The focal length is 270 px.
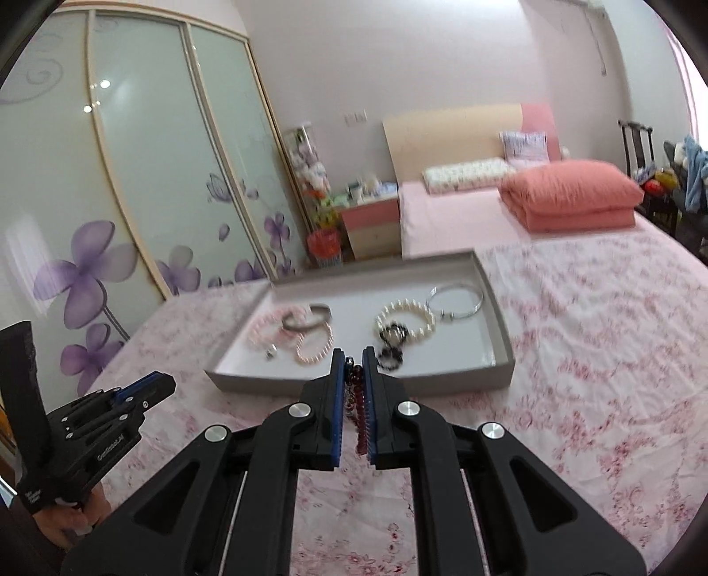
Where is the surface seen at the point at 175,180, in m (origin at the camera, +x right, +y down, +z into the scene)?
(-0.876, -0.523, 1.053)

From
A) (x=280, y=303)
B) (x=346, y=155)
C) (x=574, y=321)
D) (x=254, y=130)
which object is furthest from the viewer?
(x=346, y=155)

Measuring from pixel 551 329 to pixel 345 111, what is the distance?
2.232 metres

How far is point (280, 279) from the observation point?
0.440 metres

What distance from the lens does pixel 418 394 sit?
0.715 ft

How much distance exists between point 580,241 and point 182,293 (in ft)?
4.525

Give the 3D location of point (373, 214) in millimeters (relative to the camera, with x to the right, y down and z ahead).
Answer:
(147, -542, 1975)

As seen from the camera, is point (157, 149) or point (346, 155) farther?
point (346, 155)

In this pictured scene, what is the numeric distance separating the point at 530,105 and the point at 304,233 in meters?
2.307

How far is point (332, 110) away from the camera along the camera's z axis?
189.8 cm

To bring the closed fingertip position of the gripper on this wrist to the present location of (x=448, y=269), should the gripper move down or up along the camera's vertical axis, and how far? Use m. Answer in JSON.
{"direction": "up", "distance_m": 0.061}

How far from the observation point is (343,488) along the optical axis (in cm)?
16.8

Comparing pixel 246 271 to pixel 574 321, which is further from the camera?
pixel 246 271

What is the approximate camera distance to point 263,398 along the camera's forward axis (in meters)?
0.270

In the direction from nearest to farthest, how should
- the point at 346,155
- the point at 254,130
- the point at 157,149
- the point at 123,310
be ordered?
the point at 123,310 → the point at 157,149 → the point at 254,130 → the point at 346,155

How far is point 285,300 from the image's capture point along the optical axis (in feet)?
1.423

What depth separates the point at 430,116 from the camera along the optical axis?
175.9cm

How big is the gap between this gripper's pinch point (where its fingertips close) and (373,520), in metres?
0.128

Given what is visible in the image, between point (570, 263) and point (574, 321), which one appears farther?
point (570, 263)

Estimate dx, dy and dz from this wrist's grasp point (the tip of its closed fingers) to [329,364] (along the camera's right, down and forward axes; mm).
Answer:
(-28, 48, 161)

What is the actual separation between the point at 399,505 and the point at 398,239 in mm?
1991

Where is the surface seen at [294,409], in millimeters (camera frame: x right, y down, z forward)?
(-18, 37, 76)

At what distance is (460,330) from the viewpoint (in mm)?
276

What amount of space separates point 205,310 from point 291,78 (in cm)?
221.5

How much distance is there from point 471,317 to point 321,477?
0.225 metres

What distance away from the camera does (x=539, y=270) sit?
0.318 m

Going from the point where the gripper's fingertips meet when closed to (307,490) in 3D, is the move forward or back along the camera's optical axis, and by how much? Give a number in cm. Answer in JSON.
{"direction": "forward", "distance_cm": 4.2}
